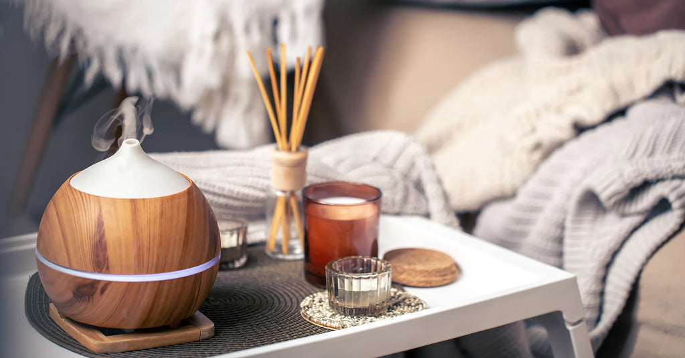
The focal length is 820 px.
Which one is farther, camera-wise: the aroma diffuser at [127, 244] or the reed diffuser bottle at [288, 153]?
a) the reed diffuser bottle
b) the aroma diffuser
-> a)
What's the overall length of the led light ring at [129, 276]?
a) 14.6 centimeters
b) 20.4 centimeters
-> a)
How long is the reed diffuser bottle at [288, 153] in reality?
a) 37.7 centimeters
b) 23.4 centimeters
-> b)
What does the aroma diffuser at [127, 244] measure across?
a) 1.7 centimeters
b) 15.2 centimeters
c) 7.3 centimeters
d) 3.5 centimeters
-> b)
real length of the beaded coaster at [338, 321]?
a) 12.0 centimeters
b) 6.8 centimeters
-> a)
